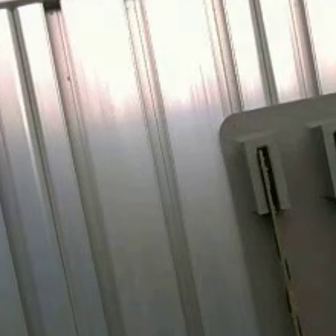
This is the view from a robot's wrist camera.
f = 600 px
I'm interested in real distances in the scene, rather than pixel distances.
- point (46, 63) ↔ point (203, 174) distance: 0.096 m
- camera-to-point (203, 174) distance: 0.304 m
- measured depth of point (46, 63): 0.311 m
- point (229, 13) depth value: 0.306 m
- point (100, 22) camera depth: 0.310 m
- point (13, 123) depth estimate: 0.311 m
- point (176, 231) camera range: 0.305 m
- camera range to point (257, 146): 0.275 m
